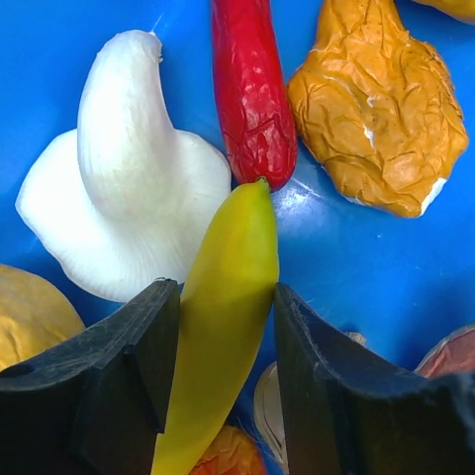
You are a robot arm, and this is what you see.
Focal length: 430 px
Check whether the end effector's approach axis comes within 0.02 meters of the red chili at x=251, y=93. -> No
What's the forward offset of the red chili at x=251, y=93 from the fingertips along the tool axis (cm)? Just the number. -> 5.2
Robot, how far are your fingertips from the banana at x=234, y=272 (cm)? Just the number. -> 1.4
